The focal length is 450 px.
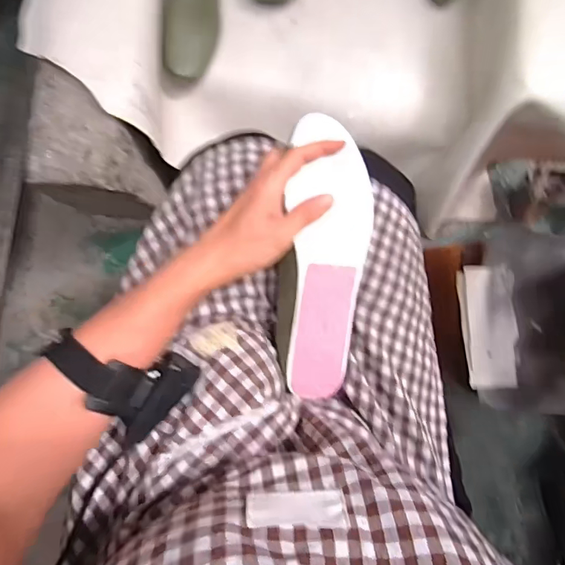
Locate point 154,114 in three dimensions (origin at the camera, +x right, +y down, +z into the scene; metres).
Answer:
(-0.172, -0.232, 0.613)

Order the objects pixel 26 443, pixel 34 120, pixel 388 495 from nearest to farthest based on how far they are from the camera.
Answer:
pixel 388 495, pixel 26 443, pixel 34 120

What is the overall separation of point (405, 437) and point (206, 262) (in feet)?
0.839

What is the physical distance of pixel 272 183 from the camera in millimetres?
361

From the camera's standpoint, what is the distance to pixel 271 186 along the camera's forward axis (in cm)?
36.0

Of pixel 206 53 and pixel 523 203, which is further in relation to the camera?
pixel 523 203

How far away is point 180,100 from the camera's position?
0.712 metres

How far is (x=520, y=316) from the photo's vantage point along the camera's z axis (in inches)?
24.06

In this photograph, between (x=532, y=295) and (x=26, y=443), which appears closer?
(x=26, y=443)

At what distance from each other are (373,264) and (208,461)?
22.6 cm

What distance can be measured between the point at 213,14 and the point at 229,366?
574 millimetres

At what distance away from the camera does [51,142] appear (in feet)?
1.878

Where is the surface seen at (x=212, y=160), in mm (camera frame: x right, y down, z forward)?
(-69, -125, 452)

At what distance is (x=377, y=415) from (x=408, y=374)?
0.183 feet

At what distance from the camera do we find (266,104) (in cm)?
71.4

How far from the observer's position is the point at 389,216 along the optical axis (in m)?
0.454

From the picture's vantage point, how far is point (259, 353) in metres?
0.407

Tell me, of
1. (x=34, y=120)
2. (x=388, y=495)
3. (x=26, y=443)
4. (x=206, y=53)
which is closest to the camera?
(x=388, y=495)

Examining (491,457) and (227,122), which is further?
(491,457)

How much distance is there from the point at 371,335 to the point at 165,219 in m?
0.239

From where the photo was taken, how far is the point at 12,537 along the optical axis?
12.52 inches

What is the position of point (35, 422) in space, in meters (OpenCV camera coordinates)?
(-0.160, 0.090, 0.325)

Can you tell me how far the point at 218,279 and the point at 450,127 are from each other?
57.2cm
